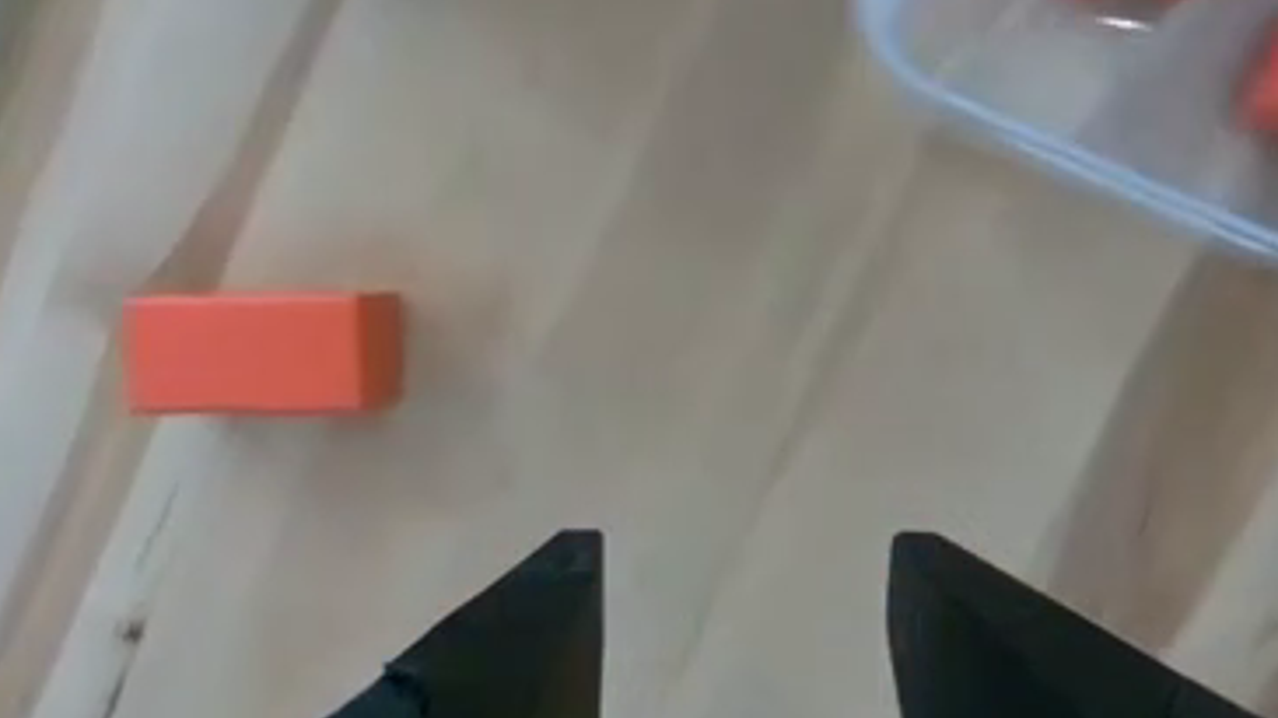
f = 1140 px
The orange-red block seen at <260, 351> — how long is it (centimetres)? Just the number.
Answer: 6.8
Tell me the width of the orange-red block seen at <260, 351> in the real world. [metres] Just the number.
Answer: 0.030
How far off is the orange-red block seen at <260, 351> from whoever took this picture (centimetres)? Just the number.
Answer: 27.4
